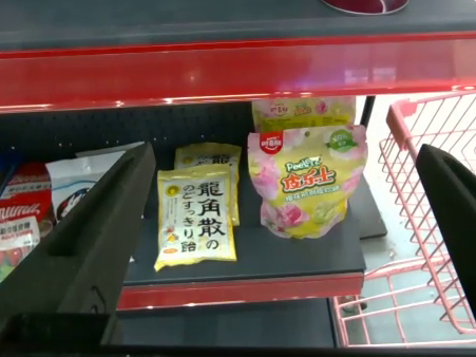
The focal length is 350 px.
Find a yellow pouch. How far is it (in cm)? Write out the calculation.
Pixel: (196, 240)
Edge pixels: (158, 219), (229, 214)
Size in pixels = √((229 - 158)² + (219 - 214)²) = 71 px
Physical size ≈ 12.0 cm
Depth = focal length × physical size / size in pixels = 350 × 12.0 / 71 = 59.2 cm
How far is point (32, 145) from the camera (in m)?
0.693
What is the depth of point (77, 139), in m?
0.691
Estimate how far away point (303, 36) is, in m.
0.223
